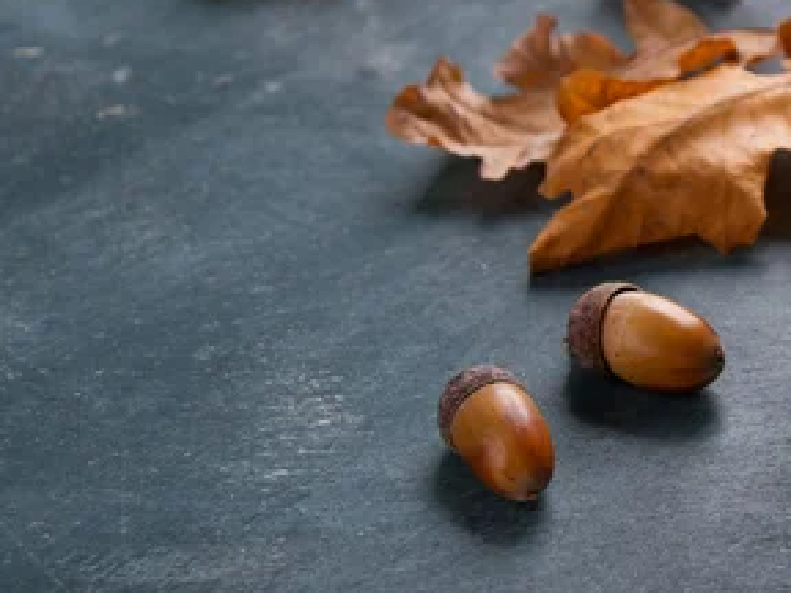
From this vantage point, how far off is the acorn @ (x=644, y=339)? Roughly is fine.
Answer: around 0.53 metres
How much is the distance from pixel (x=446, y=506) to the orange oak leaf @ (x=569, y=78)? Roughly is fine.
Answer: around 0.12 metres
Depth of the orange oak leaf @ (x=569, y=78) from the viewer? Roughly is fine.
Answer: around 0.60 metres
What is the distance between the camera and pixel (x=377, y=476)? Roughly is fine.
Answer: around 0.52 metres
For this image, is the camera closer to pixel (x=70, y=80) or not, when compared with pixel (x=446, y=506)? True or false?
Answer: false
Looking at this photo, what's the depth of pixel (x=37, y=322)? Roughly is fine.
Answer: around 0.57 metres
